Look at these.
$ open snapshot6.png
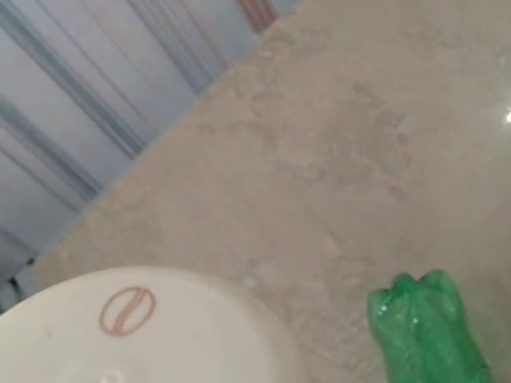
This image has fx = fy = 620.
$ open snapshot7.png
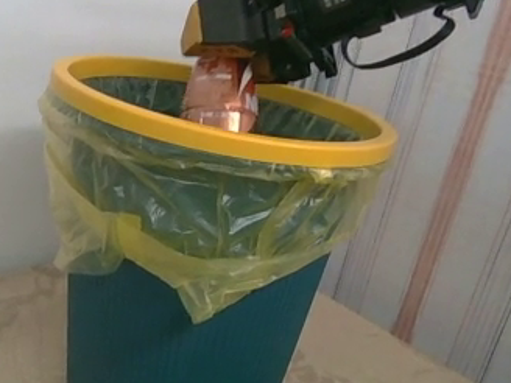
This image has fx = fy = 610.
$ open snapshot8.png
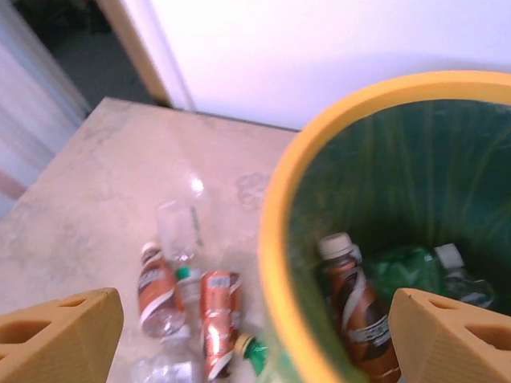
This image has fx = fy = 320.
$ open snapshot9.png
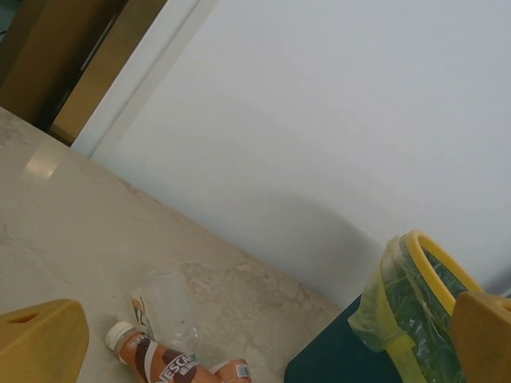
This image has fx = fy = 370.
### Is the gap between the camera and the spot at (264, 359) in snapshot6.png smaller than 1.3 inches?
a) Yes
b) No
b)

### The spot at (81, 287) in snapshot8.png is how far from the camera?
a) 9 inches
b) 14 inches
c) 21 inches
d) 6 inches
c)

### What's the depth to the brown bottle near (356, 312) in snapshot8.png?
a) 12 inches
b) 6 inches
a)

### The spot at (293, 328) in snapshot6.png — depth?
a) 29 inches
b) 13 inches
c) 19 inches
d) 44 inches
c)

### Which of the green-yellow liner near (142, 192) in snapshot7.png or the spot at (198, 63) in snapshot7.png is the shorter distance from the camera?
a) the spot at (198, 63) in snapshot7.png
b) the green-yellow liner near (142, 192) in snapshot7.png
b)

